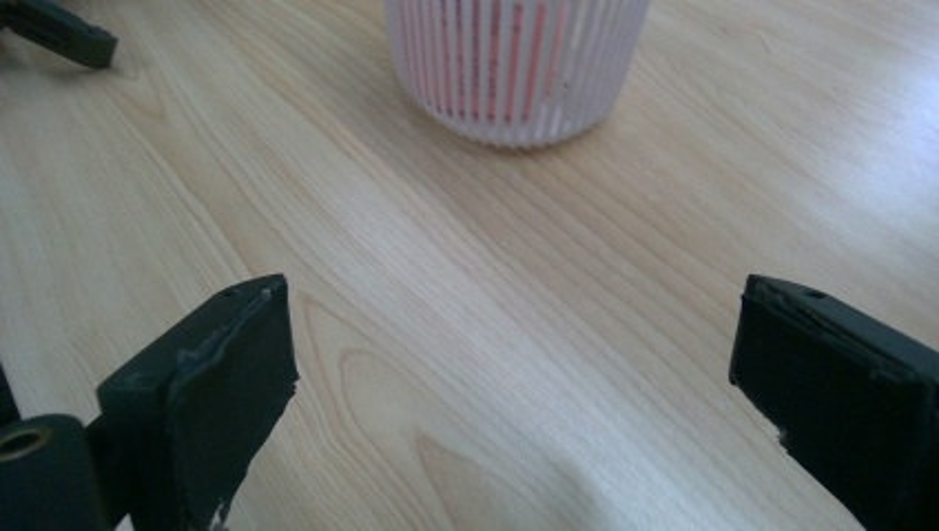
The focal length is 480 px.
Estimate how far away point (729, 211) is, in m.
0.213
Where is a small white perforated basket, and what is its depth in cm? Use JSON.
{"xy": [517, 100], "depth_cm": 19.9}
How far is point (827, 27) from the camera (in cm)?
28.6
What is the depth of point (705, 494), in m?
0.155
